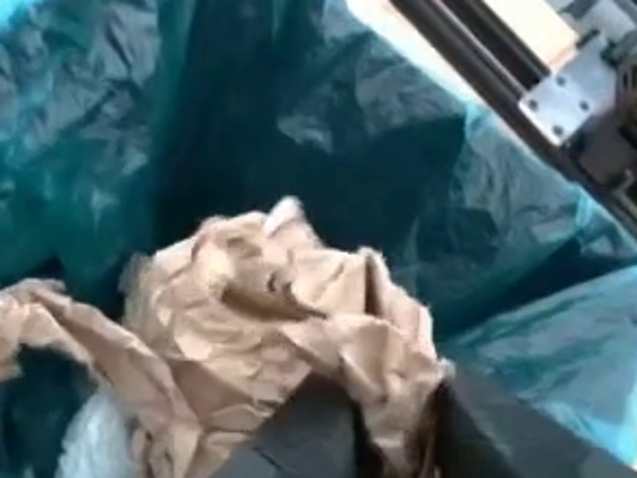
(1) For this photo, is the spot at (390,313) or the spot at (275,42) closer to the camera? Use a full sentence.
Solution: Looking at the spot at (390,313) and the spot at (275,42), what sits nearer the lens is the spot at (390,313).
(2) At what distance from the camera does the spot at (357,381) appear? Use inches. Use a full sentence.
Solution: The spot at (357,381) is at a depth of 3.6 inches.
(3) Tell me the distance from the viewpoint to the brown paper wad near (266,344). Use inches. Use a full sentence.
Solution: Measured from the camera, the brown paper wad near (266,344) is 4.2 inches away.
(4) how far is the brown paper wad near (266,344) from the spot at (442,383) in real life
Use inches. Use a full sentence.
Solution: The actual distance between the spot at (442,383) and the brown paper wad near (266,344) is close to 1.1 inches.
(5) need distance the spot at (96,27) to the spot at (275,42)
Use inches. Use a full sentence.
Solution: The vector from the spot at (96,27) to the spot at (275,42) has a length of 2.4 inches.
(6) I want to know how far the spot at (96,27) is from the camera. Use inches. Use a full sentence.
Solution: The camera is separated from the spot at (96,27) by 7.6 inches.
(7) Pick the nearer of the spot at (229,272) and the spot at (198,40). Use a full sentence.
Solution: Of the spot at (229,272) and the spot at (198,40), the lower depth value goes to the spot at (229,272).
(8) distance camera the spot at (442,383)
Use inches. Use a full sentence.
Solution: The spot at (442,383) is at a depth of 3.8 inches.
